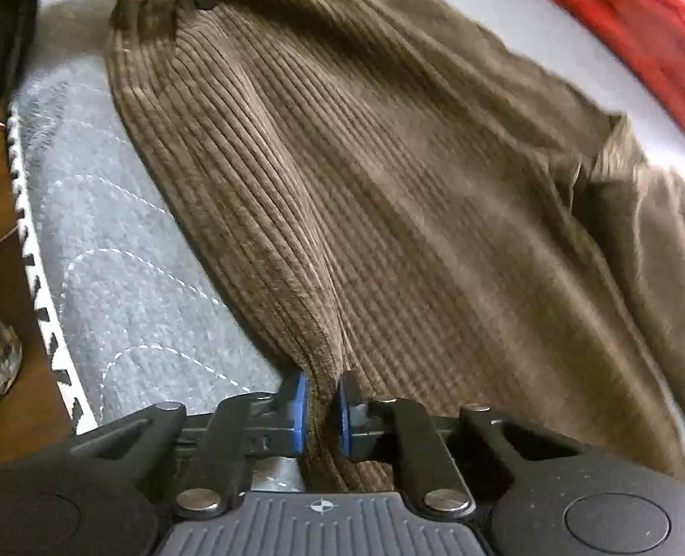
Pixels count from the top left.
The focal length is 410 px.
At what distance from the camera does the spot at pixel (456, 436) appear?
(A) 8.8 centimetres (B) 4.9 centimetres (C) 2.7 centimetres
A
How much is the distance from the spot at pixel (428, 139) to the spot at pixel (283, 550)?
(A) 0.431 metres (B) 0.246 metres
B
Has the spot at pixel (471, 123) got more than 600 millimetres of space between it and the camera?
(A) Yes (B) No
B
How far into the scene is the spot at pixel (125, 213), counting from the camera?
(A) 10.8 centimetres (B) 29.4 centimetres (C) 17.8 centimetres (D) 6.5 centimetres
C
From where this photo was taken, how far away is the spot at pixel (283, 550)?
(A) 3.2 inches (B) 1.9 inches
B
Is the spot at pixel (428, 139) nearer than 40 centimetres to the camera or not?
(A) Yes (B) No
A
